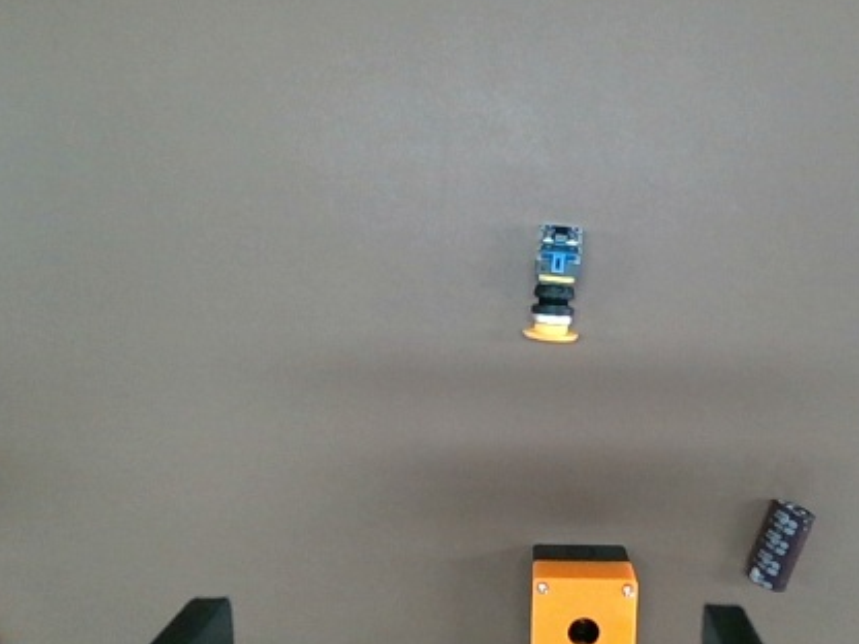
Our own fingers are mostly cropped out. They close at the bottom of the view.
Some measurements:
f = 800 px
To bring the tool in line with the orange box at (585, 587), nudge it right.
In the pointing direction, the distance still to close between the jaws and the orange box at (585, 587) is 15 inches.
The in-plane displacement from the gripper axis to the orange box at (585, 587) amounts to 2 inches to the right and 6 inches down.
